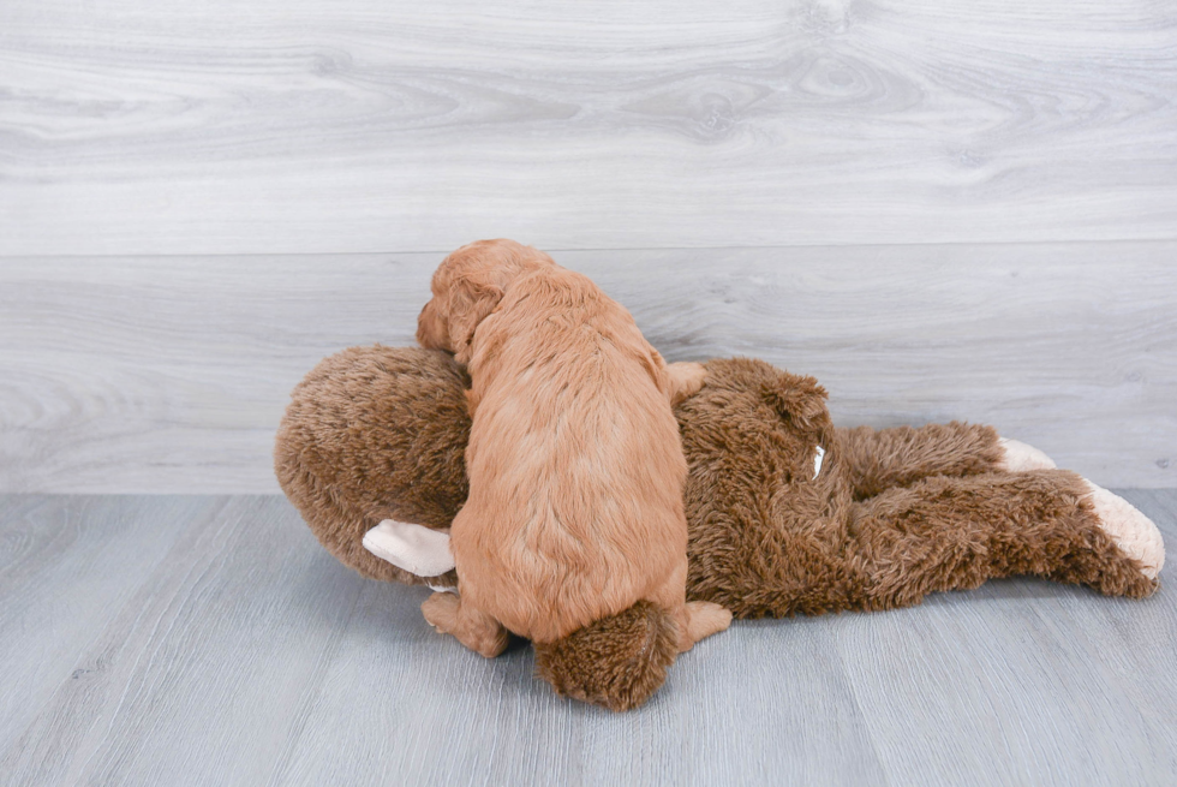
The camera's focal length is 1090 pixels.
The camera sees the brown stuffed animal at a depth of 674 millimeters.
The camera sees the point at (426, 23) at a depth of 717 millimeters.
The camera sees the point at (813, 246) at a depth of 756 millimeters.
